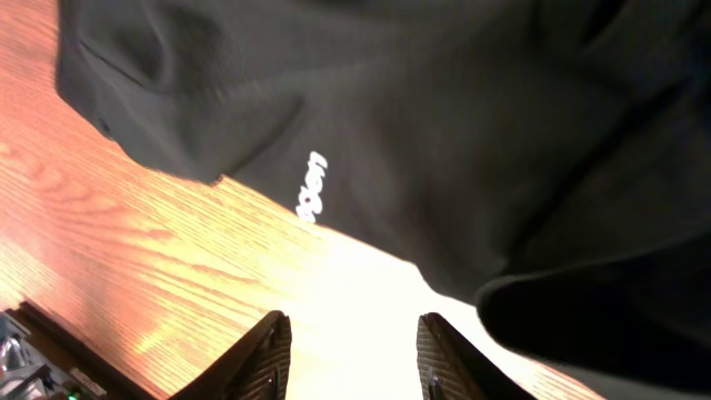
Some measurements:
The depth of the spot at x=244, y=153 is 15.7 centimetres.
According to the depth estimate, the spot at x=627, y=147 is 10.4 centimetres from the camera.
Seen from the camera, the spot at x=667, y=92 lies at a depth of 9.7 centimetres.
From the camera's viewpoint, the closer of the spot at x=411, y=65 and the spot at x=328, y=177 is the spot at x=411, y=65.
